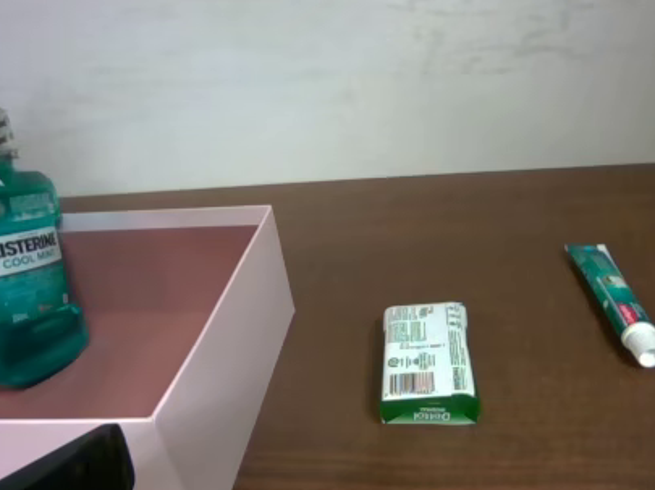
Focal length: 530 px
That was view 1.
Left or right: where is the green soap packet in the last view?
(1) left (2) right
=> 2
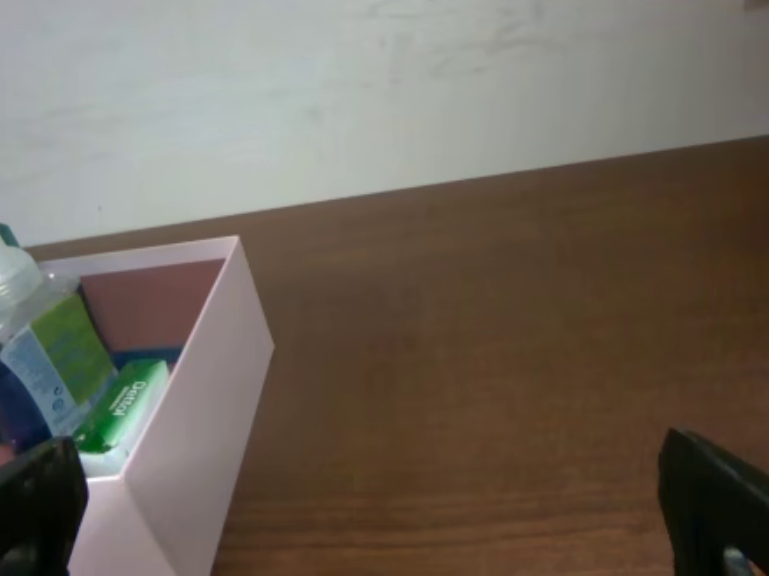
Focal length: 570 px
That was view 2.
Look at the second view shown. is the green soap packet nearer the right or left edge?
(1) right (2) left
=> 2
